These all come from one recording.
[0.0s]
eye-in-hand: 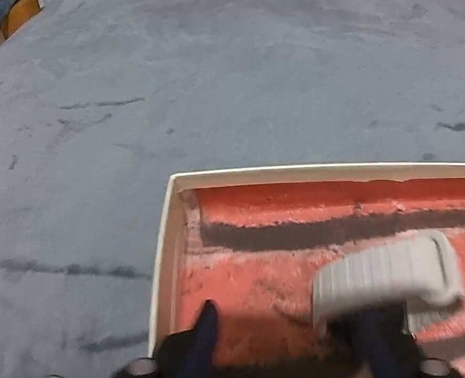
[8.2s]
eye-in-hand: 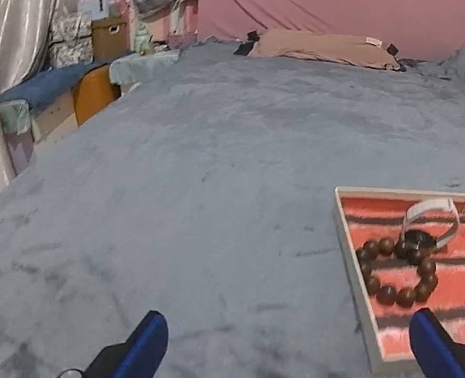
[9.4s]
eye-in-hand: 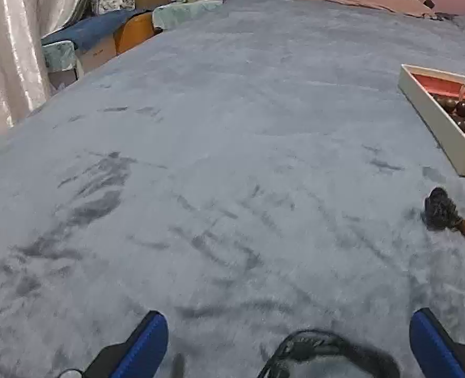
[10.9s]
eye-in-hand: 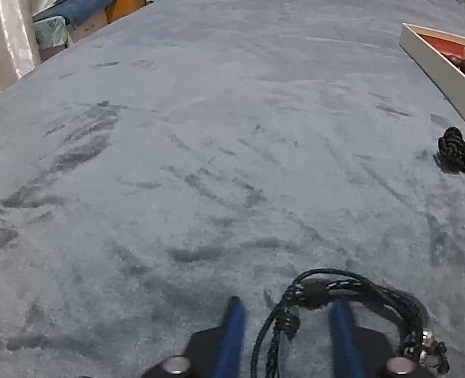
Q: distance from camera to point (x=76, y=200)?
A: Around 6.9 inches.
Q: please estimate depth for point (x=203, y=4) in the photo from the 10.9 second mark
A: It's 23.2 inches away.
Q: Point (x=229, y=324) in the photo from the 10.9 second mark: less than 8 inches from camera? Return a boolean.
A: True
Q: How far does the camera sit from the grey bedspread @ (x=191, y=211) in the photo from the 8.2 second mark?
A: 16.2 inches, roughly.
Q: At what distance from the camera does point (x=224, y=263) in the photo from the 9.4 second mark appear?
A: Depth: 7.2 inches.
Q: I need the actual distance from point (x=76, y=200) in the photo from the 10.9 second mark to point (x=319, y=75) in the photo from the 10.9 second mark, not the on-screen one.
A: Around 9.1 inches.
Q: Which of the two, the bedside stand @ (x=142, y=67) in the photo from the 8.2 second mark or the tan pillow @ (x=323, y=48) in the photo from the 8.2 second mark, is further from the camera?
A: Farther: the bedside stand
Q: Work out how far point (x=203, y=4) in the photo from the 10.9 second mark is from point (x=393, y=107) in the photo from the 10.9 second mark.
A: 20.0 inches
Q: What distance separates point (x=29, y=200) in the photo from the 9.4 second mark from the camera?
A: About 9.8 inches from the camera.
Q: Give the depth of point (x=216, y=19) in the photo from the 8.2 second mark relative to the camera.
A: That's 64.6 inches.
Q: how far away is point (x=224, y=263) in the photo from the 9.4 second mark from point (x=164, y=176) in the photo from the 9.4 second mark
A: The distance is about 4.0 inches.
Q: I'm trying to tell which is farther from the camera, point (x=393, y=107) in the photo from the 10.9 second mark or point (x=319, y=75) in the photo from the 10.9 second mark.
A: It would be point (x=319, y=75) in the photo from the 10.9 second mark.
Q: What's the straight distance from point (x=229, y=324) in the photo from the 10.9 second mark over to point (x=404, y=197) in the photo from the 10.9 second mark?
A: About 4.8 inches.
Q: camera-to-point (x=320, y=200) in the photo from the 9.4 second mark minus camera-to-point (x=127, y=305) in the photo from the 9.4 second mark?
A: Estimated 2.3 inches.
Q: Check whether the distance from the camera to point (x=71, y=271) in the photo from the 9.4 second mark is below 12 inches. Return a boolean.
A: True
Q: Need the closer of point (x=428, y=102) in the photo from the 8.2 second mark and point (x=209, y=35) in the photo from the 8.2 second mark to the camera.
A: point (x=428, y=102) in the photo from the 8.2 second mark
